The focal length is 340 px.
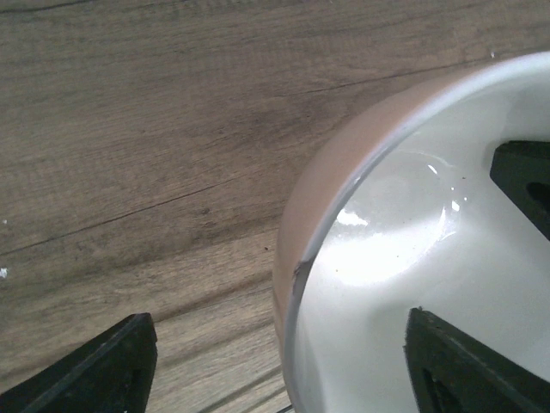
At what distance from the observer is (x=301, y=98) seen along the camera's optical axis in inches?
9.94

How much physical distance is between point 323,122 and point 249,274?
0.412 feet

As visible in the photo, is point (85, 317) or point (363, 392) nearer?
point (363, 392)

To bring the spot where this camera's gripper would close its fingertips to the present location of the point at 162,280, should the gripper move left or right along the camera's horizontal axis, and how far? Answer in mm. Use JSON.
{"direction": "left", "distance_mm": 74}

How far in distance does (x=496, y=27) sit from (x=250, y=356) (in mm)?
369

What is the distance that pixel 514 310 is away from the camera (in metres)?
0.133

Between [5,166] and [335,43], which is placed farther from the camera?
[335,43]

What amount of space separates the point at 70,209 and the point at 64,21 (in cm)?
11.7

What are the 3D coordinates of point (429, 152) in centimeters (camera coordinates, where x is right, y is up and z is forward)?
(5.8, 2.2, 12.8)

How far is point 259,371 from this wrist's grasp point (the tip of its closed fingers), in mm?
155

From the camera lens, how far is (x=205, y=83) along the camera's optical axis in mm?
231

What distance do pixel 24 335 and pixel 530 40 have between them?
48.5cm

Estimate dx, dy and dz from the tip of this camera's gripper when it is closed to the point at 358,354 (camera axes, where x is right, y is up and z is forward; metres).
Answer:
(0.029, -0.019, 0.030)

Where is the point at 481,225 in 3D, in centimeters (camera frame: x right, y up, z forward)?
(8.3, -0.7, 13.6)

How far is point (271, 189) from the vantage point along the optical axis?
0.241m

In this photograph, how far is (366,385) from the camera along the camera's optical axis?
0.116 m

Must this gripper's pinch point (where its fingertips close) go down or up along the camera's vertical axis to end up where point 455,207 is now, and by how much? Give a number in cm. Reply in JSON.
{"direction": "up", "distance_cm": 3.5}

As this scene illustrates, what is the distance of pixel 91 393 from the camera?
0.212 feet

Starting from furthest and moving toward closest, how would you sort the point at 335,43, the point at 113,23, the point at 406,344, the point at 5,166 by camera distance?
the point at 335,43 > the point at 113,23 > the point at 5,166 > the point at 406,344

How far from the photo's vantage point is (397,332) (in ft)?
0.437

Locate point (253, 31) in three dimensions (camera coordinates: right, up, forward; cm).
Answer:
(-1.9, 13.0, 24.4)

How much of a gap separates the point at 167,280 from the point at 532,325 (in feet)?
0.627

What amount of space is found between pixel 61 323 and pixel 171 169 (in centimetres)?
11.3

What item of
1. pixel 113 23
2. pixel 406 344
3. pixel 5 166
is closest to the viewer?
pixel 406 344

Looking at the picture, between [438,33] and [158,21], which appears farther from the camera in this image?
[438,33]

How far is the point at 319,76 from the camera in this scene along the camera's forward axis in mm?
258

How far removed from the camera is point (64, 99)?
0.669 feet
